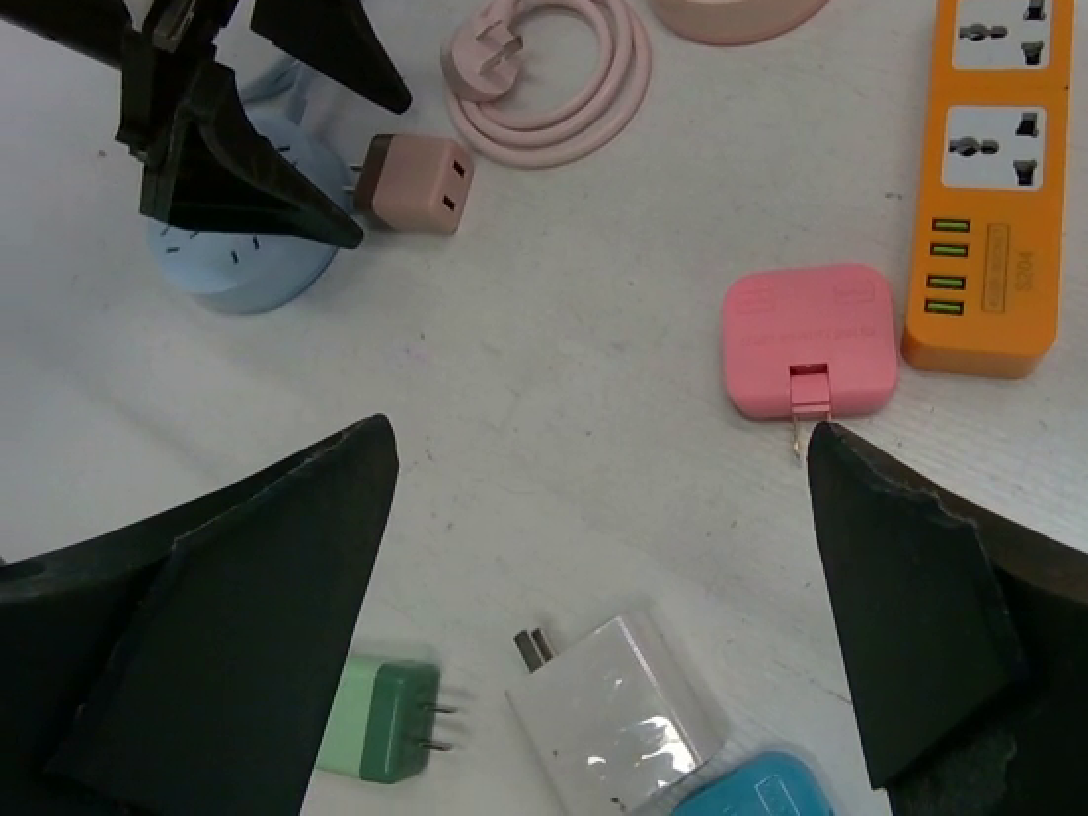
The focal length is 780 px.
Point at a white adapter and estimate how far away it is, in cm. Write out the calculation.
Position in the image: (617, 722)
Edge pixels: (533, 744), (679, 669)
Size in the image = sqrt((679 - 533)**2 + (744 - 669)**2) = 164 px
Real size ~ 5.7 cm
Depth = focal length * real size / size in the image = 780 * 5.7 / 164 = 27.1 cm
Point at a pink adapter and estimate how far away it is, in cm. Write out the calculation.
Position in the image: (810, 332)
Edge pixels: (726, 366), (895, 351)
Size in the image = sqrt((895 - 726)**2 + (366 - 351)**2) = 170 px
Real size ~ 6.3 cm
Depth = focal length * real size / size in the image = 780 * 6.3 / 170 = 28.9 cm
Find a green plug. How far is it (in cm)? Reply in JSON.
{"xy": [380, 732], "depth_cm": 28.5}
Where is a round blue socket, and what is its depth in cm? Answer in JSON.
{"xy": [243, 273], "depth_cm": 36.6}
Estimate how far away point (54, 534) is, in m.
0.390
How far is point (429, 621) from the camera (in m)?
0.321
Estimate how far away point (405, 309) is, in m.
0.369
